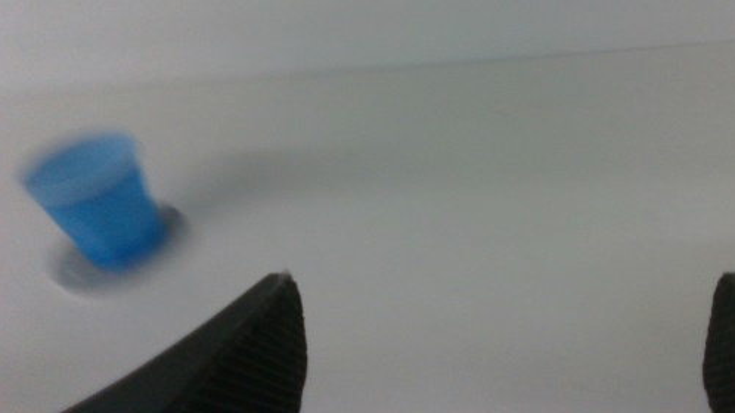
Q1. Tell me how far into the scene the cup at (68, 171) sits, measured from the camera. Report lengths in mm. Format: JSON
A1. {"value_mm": 435}

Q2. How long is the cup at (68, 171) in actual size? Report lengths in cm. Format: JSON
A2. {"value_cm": 9.1}

